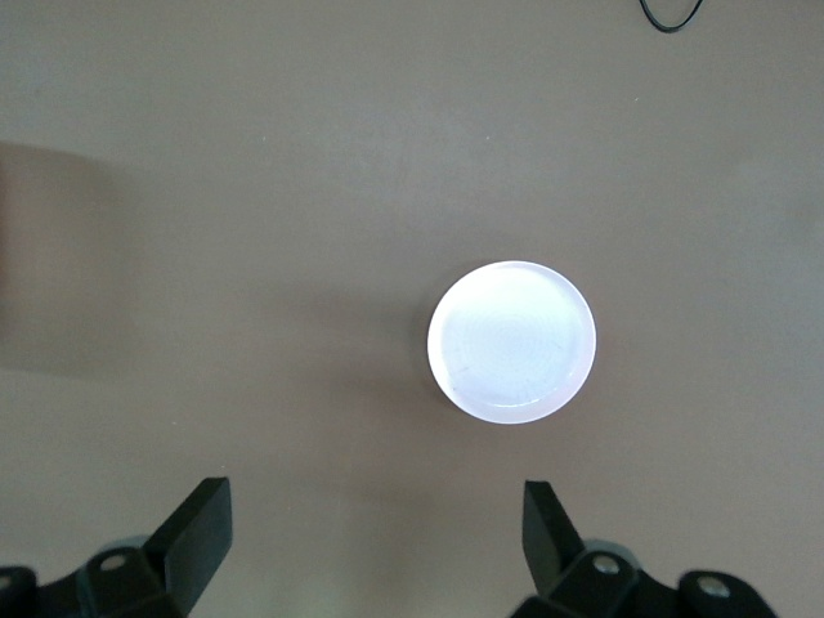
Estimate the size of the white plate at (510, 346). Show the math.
Real size ~ 18.6 cm
Edge pixels: (428, 342), (595, 342)
Apparent size = 595 - 428 = 167 px
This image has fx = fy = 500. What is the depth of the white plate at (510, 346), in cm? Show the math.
Distance from the camera = focal length * real size / apparent size = 500 * 18.6 / 167 = 55.7 cm
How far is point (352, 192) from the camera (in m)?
0.55
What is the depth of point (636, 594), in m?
0.10
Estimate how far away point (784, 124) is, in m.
0.52
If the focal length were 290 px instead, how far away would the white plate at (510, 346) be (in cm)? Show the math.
Distance from the camera = focal length * real size / apparent size = 290 * 18.6 / 167 = 32.3 cm
